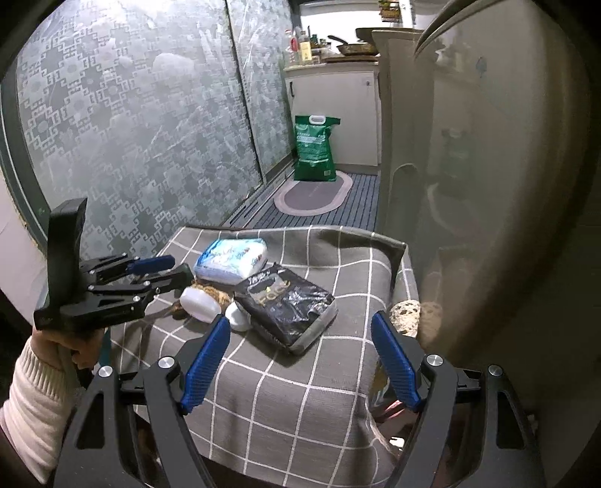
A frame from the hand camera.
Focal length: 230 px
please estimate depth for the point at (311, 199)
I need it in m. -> 1.223 m
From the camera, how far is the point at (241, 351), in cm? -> 16.6 cm
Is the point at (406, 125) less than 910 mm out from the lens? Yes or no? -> yes
